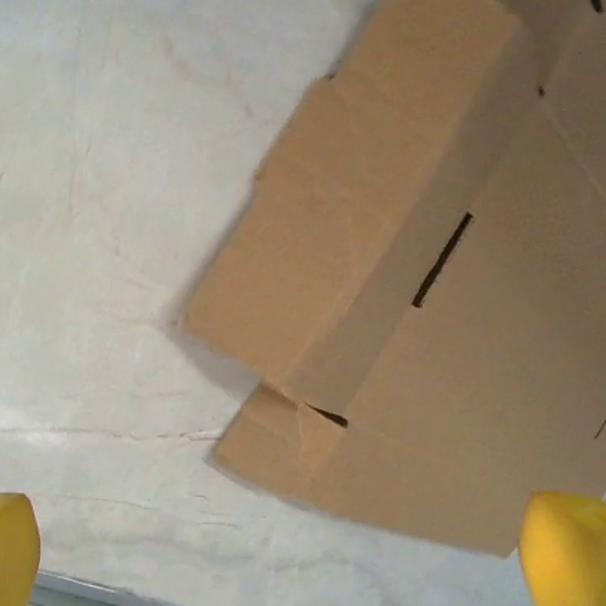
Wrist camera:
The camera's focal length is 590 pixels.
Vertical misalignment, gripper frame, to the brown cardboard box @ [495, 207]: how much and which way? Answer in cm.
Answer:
Go 0.6 cm up.
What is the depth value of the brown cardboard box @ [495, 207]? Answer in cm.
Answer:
It's about 22.6 cm away.
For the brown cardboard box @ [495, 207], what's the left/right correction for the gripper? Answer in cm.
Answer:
Around 8.6 cm right.
